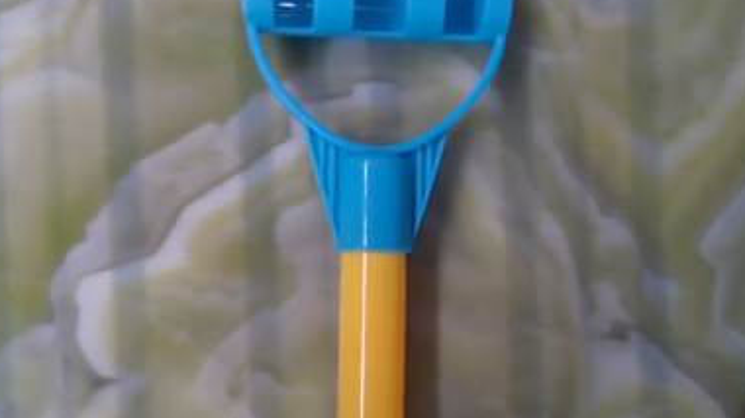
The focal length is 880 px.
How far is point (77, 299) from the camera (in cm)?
26.7
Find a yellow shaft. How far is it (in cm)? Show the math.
Pixel: (369, 373)
Edge pixels: (340, 398), (402, 399)
Apparent size = √((402 - 340)² + (399 - 398)²) = 62 px
Real size ≈ 1.6 cm
Distance = focal length × real size / apparent size = 880 × 1.6 / 62 = 22.7 cm
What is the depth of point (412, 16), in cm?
25.1
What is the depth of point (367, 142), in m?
0.271
